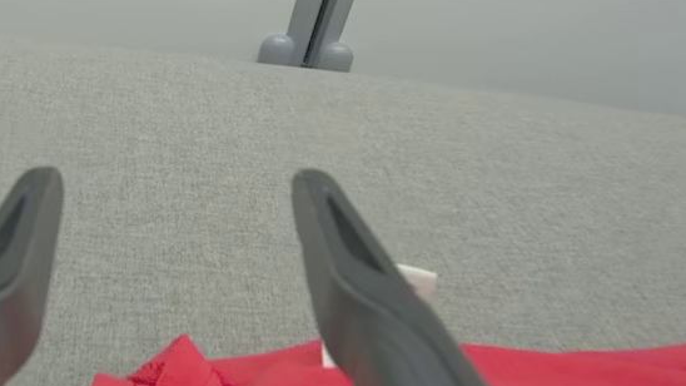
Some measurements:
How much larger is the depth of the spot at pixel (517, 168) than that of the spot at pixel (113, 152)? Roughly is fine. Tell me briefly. Around 3 inches deeper.
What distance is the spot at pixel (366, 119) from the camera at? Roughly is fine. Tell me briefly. About 14 inches from the camera.
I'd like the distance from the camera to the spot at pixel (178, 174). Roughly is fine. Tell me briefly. The depth is 11 inches.
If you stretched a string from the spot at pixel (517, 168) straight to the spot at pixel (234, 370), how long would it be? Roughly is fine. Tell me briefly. roughly 9 inches
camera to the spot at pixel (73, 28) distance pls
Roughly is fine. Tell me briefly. About 25 inches.
